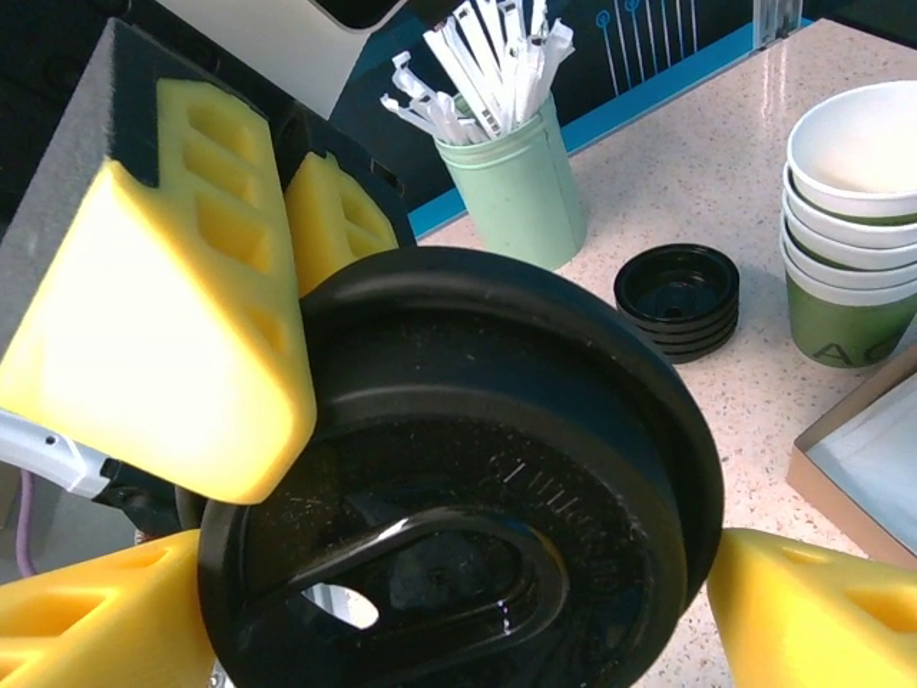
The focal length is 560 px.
Q1. Is the separation between the black lid at (474, 472) and the tool tip below 6 cm?
A1. yes

